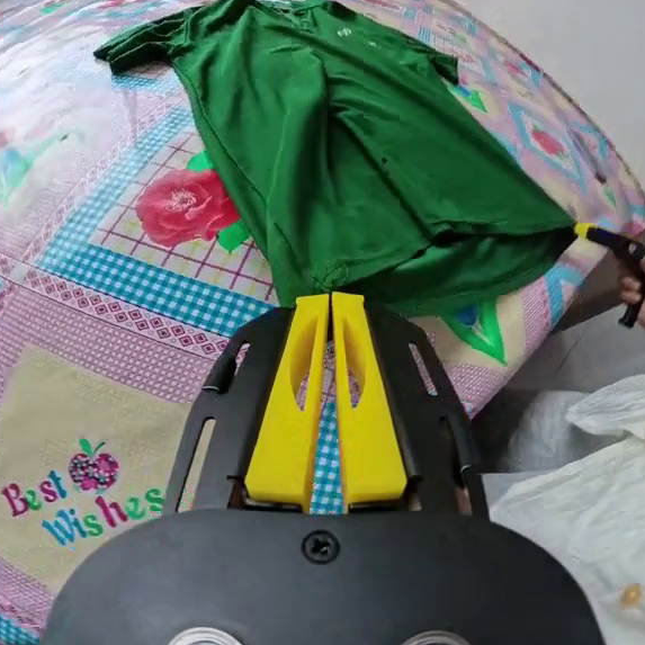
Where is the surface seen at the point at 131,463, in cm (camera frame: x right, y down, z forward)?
(-13.5, 10.0, 18.8)

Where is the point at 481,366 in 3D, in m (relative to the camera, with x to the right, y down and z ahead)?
(0.167, 0.048, 0.308)

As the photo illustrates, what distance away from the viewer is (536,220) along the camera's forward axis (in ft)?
1.268

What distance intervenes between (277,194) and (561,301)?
42.6cm

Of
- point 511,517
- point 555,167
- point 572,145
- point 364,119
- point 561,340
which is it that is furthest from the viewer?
point 561,340

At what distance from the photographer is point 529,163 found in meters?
0.506

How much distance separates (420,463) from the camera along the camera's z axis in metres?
0.067

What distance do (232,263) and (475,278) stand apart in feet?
0.871

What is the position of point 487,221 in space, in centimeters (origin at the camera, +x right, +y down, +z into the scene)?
(21.3, -12.8, 35.9)

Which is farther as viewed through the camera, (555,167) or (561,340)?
(561,340)

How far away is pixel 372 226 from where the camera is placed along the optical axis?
313 millimetres

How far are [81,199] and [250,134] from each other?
192 millimetres

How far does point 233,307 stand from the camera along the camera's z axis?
247 mm

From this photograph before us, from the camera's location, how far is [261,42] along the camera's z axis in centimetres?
38.7

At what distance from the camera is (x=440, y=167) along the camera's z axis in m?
0.376

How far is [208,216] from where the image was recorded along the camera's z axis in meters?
0.266

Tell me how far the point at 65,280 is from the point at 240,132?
237mm

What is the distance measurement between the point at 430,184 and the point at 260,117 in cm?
22.5

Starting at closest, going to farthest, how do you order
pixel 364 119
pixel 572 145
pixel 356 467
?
pixel 356 467
pixel 364 119
pixel 572 145

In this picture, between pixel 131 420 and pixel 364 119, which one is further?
pixel 364 119

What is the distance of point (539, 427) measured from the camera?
0.379 m

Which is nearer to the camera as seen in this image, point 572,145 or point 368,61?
point 368,61

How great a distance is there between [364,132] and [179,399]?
36.8 cm
